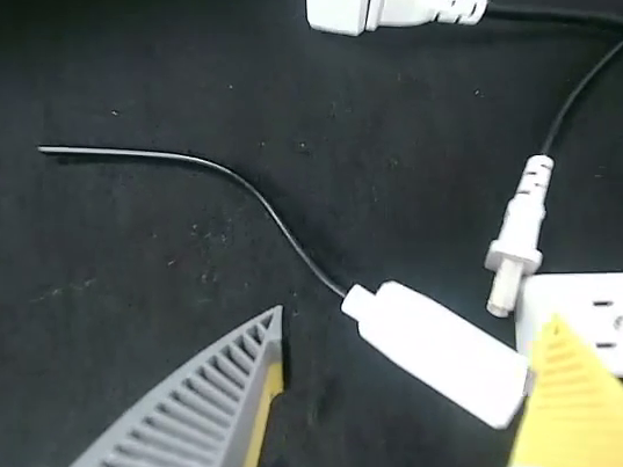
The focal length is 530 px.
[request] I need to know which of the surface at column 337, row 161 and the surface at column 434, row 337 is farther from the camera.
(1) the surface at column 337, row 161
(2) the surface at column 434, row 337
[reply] 1
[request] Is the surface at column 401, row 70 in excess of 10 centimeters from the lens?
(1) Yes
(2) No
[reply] 1
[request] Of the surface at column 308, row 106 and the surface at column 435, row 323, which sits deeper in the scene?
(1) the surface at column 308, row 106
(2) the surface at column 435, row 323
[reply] 1
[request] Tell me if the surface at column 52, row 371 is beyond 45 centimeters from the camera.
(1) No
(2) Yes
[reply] 1
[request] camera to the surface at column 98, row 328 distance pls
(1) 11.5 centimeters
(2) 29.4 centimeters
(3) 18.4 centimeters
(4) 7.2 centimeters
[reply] 3
